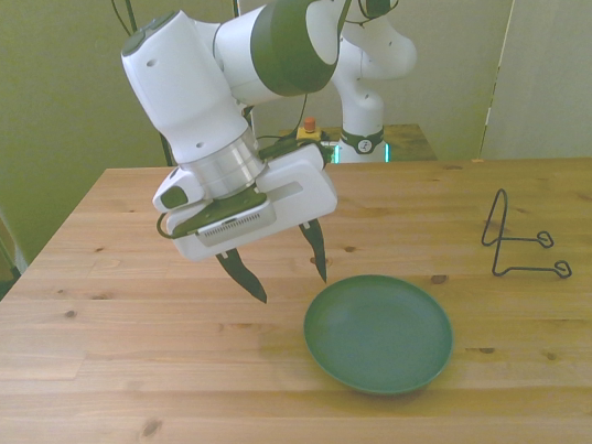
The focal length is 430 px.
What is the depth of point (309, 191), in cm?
47.7
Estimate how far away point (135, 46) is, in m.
0.40
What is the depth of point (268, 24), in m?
0.41
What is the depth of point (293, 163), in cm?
46.2
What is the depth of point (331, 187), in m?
0.50
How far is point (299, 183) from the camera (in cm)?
47.3
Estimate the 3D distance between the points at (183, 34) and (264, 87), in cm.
9.4
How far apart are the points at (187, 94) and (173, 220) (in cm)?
15.9
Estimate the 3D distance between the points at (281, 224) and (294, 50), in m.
0.20
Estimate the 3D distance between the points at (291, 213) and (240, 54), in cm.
17.9
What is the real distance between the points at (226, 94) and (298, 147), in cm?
9.4
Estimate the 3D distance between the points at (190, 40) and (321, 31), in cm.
12.6
